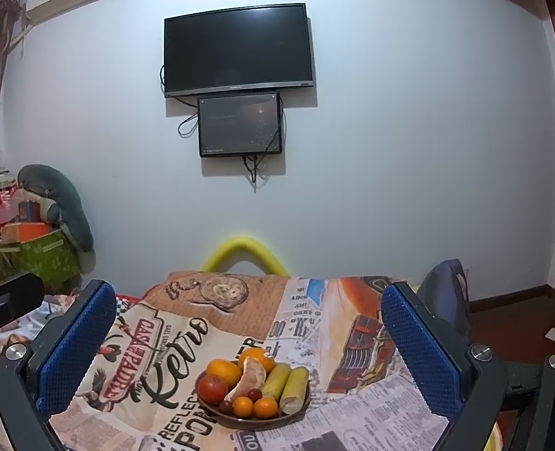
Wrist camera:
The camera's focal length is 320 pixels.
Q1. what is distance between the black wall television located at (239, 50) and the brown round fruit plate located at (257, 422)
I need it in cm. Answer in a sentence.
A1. As the crow flies, the black wall television located at (239, 50) to the brown round fruit plate located at (257, 422) is 145.2 cm.

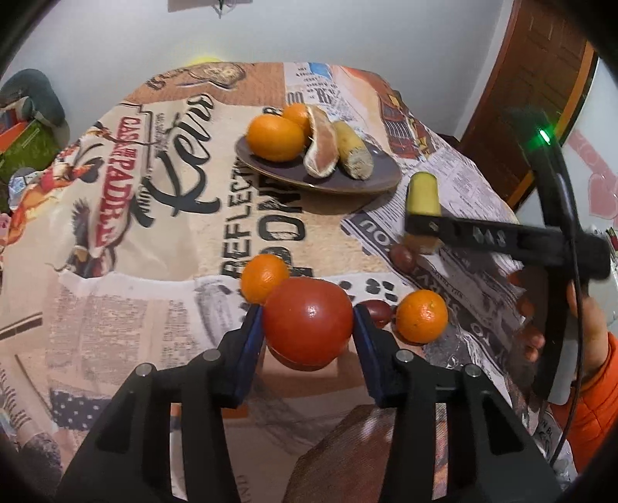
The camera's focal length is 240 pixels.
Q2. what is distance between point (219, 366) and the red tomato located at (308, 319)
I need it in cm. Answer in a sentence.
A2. As the crow flies, point (219, 366) to the red tomato located at (308, 319) is 4.4 cm.

